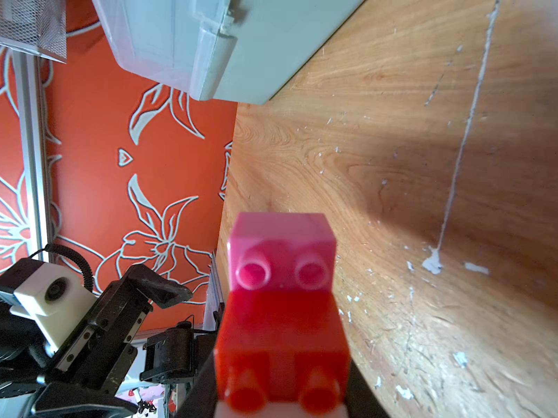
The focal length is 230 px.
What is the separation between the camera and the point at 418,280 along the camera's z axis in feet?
0.45

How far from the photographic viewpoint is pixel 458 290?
0.12 meters

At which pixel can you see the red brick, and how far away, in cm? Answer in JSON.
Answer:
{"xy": [281, 343], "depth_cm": 6.2}

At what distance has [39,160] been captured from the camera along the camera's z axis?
1.891 ft

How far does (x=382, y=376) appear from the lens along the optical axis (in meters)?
0.16

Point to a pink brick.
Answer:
[281, 246]

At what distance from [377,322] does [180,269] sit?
770 mm

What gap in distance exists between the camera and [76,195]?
64.3 cm

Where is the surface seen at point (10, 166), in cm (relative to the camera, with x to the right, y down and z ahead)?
(-65.3, -9.7, 56.8)

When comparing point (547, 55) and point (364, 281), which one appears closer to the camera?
point (547, 55)

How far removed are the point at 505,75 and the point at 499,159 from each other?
3.6 cm

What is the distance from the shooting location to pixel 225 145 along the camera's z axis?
689 mm

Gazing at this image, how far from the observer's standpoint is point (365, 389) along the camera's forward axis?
6.3 centimetres

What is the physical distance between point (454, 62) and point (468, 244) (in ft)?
0.30

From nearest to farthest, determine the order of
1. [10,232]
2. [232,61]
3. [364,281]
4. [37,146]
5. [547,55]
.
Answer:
[547,55]
[364,281]
[232,61]
[37,146]
[10,232]

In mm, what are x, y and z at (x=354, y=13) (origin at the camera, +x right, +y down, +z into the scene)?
(68, -164, 206)

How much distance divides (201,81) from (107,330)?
11.47 inches

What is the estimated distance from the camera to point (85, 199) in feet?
2.14

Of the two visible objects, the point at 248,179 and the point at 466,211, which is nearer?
the point at 466,211
